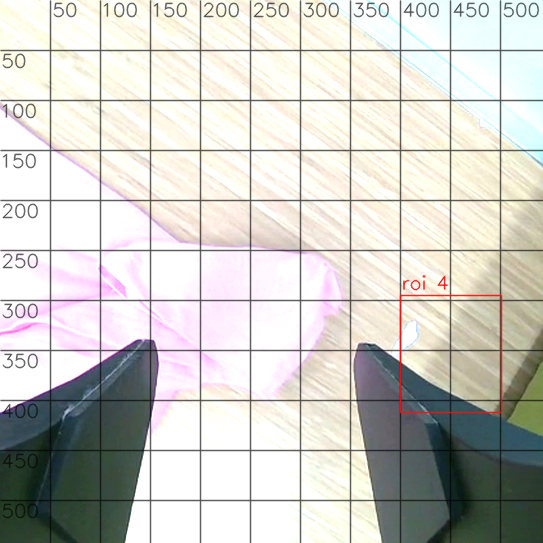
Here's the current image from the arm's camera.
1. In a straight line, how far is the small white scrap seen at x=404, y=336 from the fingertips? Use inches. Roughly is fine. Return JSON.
{"value_in": 10}
